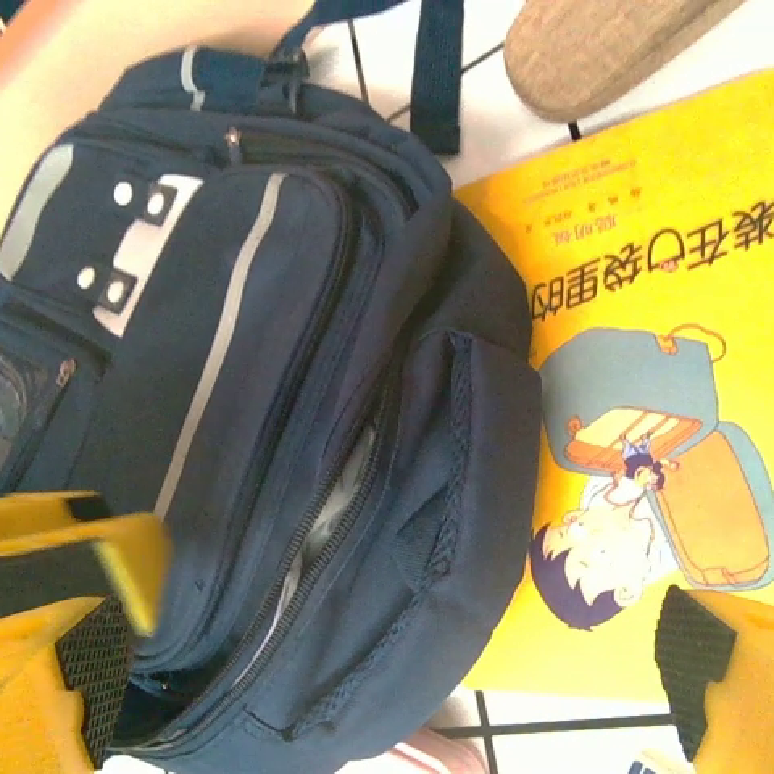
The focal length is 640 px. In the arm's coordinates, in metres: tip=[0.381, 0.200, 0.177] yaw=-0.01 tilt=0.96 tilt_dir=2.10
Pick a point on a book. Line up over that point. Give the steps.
Book: at (716, 452)
Going straight down, the gripper lands at: (672, 608)
Error right in the image: about 0.022 m
Error up in the image: about 0.051 m
Image right, in the arm's axes = (cos(yaw), sin(yaw)) = (cos(-0.01), sin(-0.01)) = (1.000, -0.010)
Image up, in the arm's axes = (-sin(yaw), cos(yaw)) = (0.010, 1.000)
Move = error right * image right + error up * image up = 0.022 * (1.000, -0.010) + 0.051 * (0.010, 1.000) = (0.023, 0.051) m
New position = tip + move = (0.381, 0.200) + (0.023, 0.051) = (0.404, 0.251) m
Distance to move = sqrt(0.023^2 + 0.051^2) = 0.056 m
Already lined up (within 0.02 m)? 0.056 >= 0.02, so no
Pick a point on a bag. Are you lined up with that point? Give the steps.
Bag: at (245, 329)
Going straight down, the gripper lands at: (672, 608)
Error right in the image: about -0.139 m
Error up in the image: about 0.118 m
Image right, in the arm's axes = (cos(yaw), sin(yaw)) = (cos(-0.01), sin(-0.01)) = (1.000, -0.010)
Image up, in the arm's axes = (-sin(yaw), cos(yaw)) = (0.010, 1.000)
Move = error right * image right + error up * image up = -0.139 * (1.000, -0.010) + 0.118 * (0.010, 1.000) = (-0.138, 0.119) m
New position = tip + move = (0.381, 0.200) + (-0.138, 0.119) = (0.243, 0.319) m
Distance to move = sqrt((-0.138)^2 + 0.119^2) = 0.182 m
Lined up (within 0.02 m)? 0.182 >= 0.02, so no
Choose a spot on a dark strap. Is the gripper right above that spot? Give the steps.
Dark strap: at (439, 33)
Going straight down, the gripper lands at: (672, 608)
Error right in the image: about -0.069 m
Error up in the image: about 0.289 m
Image right, in the arm's axes = (cos(yaw), sin(yaw)) = (cos(-0.01), sin(-0.01)) = (1.000, -0.010)
Image up, in the arm's axes = (-sin(yaw), cos(yaw)) = (0.010, 1.000)
Move = error right * image right + error up * image up = -0.069 * (1.000, -0.010) + 0.289 * (0.010, 1.000) = (-0.066, 0.290) m
New position = tip + move = (0.381, 0.200) + (-0.066, 0.290) = (0.315, 0.490) m
Distance to move = sqrt((-0.066)^2 + 0.290^2) = 0.297 m
Lined up (within 0.02 m)? 0.297 >= 0.02, so no
